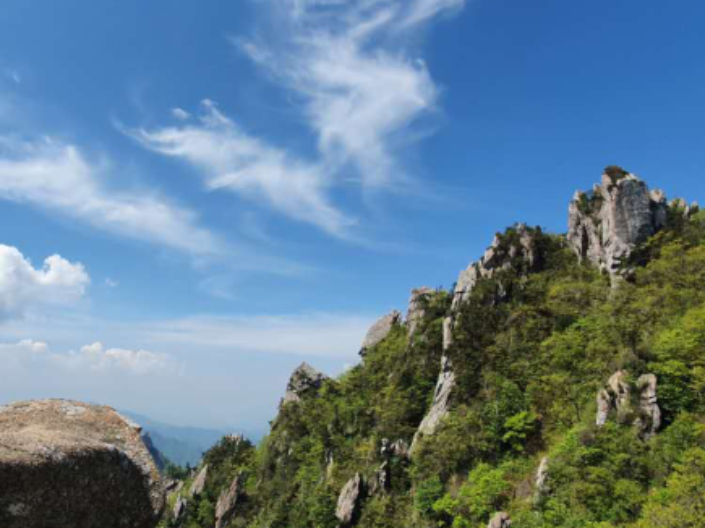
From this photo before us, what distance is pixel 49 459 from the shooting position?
7606mm

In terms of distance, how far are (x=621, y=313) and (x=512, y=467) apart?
858 inches

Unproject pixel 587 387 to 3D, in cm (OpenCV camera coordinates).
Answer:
(2006, 1148, 4996)

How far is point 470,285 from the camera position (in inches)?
2983

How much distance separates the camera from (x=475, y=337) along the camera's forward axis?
209 feet

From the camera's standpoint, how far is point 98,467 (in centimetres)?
831

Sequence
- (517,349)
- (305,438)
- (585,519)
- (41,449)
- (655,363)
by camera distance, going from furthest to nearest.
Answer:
(305,438) > (517,349) > (655,363) > (585,519) > (41,449)

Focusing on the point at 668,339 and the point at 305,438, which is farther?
the point at 305,438

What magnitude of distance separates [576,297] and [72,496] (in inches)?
2619

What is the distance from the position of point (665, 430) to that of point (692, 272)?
2862cm

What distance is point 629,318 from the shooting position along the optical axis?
55927 millimetres

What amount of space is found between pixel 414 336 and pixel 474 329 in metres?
15.7

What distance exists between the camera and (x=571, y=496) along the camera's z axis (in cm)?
3568

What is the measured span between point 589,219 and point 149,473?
8252 cm

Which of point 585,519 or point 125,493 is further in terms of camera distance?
point 585,519

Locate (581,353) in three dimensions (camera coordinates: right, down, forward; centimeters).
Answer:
(2161, 942, 5569)

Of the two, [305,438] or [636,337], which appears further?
[305,438]

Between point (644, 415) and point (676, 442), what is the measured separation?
3304mm

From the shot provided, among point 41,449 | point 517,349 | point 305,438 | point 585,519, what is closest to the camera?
point 41,449

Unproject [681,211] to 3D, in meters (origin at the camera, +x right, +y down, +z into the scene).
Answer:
(44.97, -6.38, 84.52)

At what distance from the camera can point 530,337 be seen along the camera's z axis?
205 feet

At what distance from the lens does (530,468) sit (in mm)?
45140

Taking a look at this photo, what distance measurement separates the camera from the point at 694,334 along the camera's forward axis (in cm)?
4589
